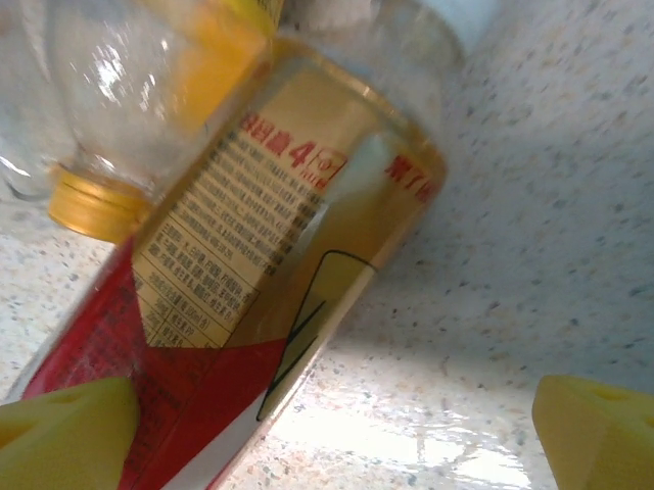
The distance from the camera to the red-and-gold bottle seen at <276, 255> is 90 millimeters.
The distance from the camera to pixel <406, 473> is 142 millimeters.
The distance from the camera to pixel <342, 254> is 95 millimeters.
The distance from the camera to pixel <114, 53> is 115 millimeters.
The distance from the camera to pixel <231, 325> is 91 millimeters.
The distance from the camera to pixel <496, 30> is 139 millimeters.
